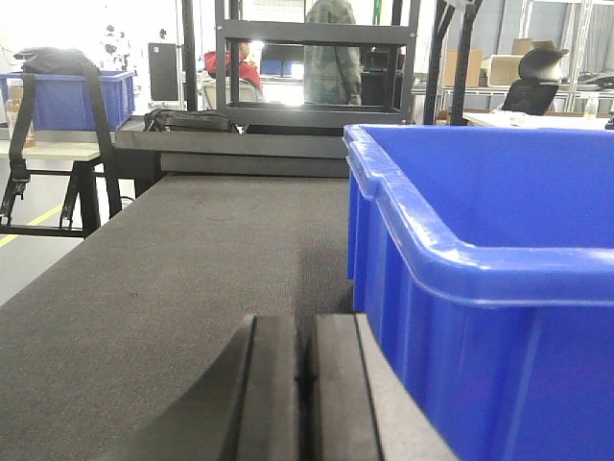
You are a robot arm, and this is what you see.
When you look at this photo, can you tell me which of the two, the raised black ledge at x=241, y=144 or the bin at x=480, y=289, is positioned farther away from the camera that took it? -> raised black ledge
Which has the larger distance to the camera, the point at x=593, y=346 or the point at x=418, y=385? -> point at x=418, y=385
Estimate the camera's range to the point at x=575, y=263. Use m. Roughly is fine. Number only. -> 0.16
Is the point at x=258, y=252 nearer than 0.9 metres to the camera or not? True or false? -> True
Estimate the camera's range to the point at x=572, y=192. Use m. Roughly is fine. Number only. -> 0.48
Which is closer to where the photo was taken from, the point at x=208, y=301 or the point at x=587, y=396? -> point at x=587, y=396
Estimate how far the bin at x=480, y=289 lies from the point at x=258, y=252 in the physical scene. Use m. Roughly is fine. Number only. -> 0.47
